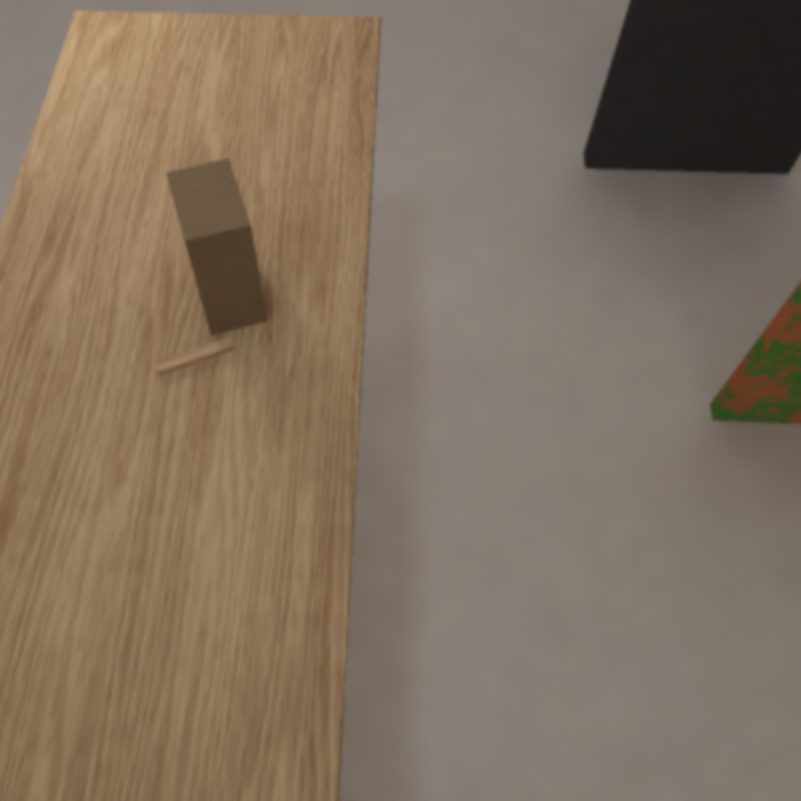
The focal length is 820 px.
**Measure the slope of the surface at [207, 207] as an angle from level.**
0°.

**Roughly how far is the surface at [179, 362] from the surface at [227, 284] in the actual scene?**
4.8 inches.

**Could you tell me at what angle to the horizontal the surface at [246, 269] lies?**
90°.

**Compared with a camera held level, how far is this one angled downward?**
60°.

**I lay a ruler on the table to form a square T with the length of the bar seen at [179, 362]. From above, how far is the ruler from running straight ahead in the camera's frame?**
25°.

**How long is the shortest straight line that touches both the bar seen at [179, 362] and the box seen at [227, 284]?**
0.6 inches.

